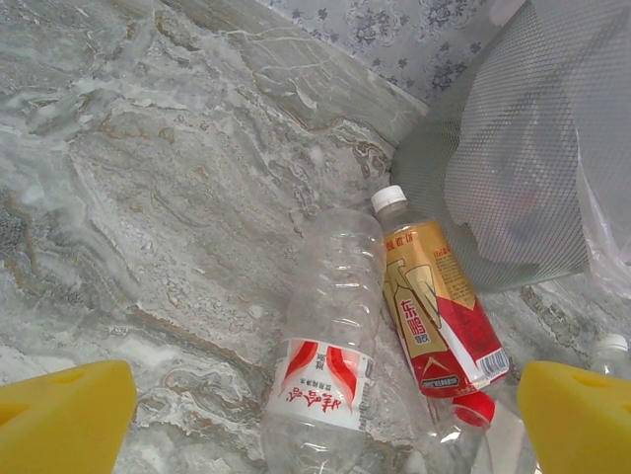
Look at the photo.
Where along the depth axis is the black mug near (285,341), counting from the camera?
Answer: No black mug in view, so I can't say.
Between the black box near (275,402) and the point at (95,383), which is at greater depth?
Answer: I can't see the black box here.
